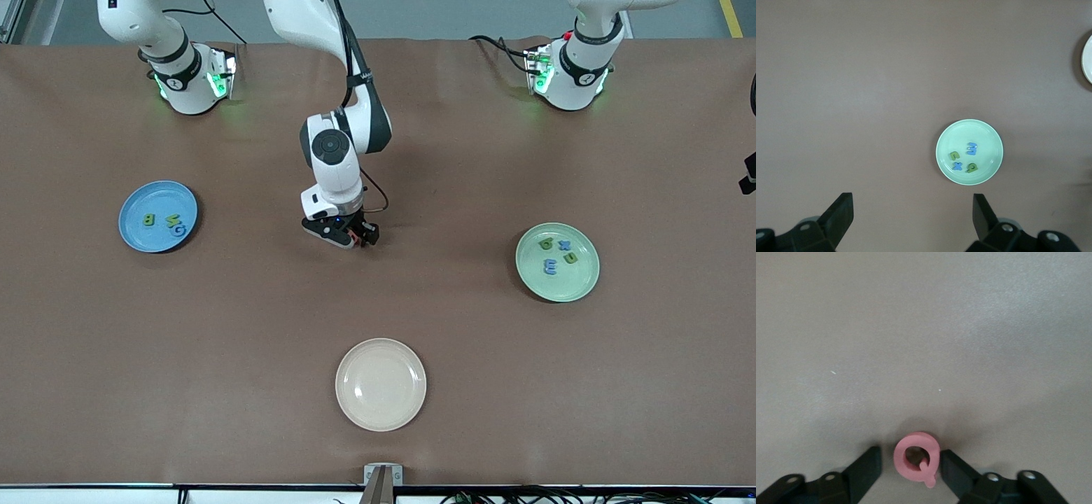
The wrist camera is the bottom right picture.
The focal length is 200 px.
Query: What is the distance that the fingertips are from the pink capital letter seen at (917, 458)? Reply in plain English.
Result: Measured at the fingertips, my distance to the pink capital letter seen at (917, 458) is 16 mm.
